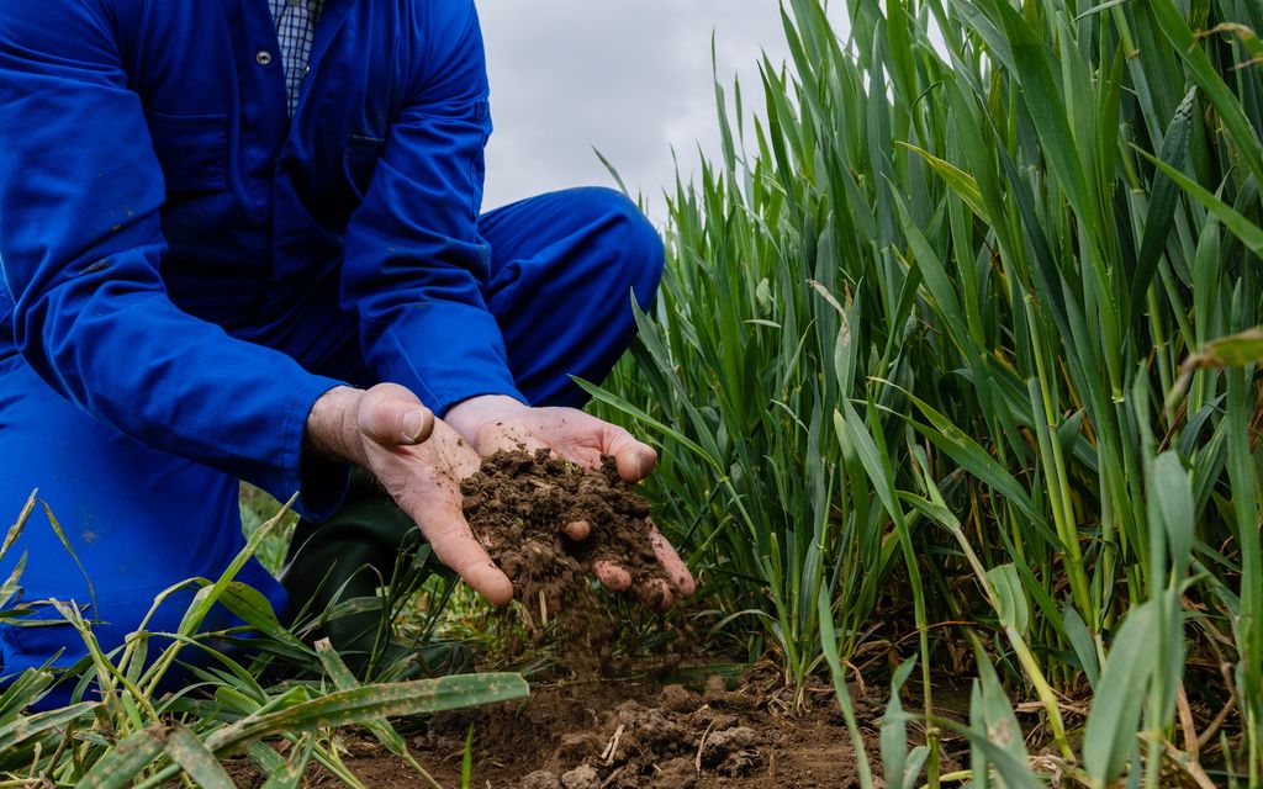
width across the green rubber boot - 0.5 ft
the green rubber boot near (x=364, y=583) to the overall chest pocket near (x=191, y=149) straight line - 1.4 ft
